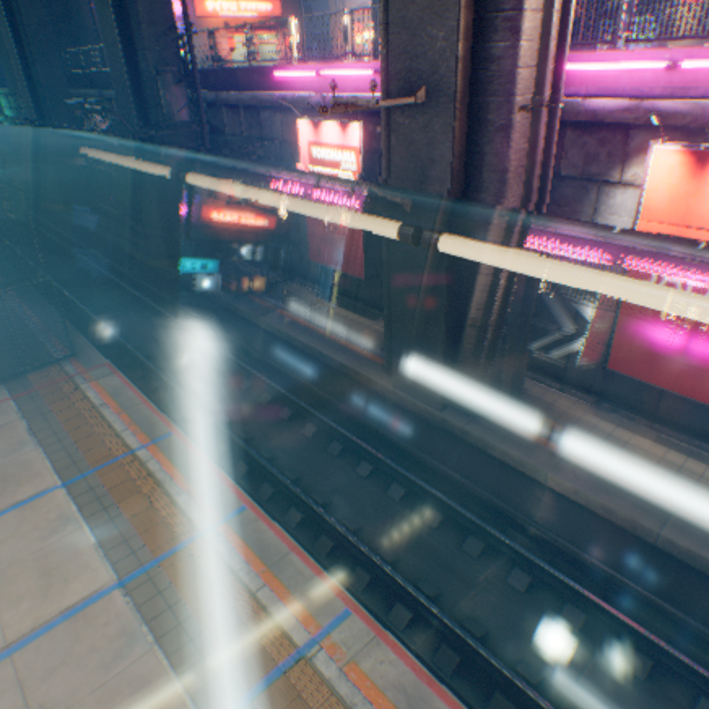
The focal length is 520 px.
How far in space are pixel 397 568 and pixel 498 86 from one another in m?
8.64

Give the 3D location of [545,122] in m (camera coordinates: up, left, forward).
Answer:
(4.06, -3.33, 9.01)

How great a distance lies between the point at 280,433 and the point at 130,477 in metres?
3.98

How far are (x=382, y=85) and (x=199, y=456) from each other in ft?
27.6

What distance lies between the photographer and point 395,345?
1218cm

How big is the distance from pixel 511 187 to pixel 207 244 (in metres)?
14.5

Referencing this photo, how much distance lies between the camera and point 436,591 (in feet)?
30.6

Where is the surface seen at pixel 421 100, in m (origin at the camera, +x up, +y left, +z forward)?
(4.50, -1.18, 9.04)

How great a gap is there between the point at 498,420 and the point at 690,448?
370cm

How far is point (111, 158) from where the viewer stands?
4644 mm

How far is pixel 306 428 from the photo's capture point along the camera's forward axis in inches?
529

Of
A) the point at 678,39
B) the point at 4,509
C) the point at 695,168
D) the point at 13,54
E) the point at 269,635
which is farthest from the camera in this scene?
the point at 13,54

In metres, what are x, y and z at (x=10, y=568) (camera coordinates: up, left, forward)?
(-3.51, 5.68, 8.62)

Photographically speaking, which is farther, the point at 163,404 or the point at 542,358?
the point at 163,404

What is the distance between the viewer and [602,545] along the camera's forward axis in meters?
9.65

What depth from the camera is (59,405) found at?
12691 millimetres

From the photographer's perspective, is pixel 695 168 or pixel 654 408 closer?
pixel 695 168

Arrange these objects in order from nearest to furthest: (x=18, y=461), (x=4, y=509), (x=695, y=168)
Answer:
1. (x=695, y=168)
2. (x=4, y=509)
3. (x=18, y=461)

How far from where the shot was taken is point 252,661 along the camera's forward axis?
7218mm

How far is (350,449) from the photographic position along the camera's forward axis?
41.9ft

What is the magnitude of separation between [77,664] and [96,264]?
2199cm

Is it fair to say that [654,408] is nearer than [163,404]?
Yes

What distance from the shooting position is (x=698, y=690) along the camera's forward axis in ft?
25.9
